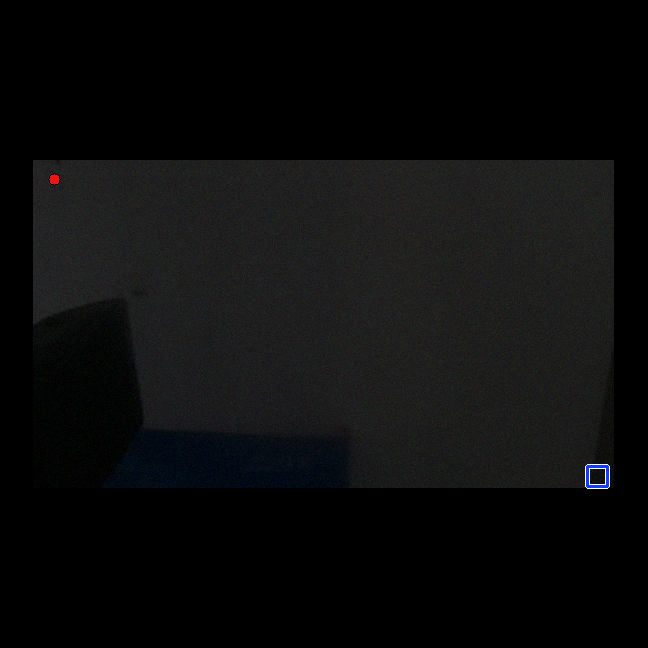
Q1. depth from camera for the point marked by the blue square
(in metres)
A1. 0.470m

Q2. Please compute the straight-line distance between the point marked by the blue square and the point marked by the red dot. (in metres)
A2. 0.463m

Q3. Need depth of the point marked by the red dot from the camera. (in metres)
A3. 0.283m

